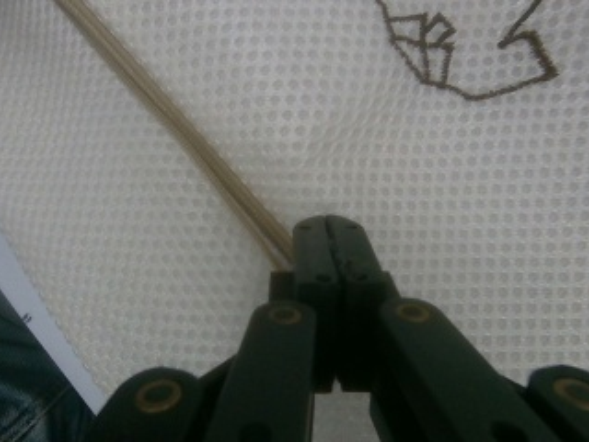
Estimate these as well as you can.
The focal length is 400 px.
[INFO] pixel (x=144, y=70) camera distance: 5.1 inches
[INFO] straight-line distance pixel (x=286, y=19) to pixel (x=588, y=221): 4.1 inches
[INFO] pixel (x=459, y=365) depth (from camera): 2.2 inches
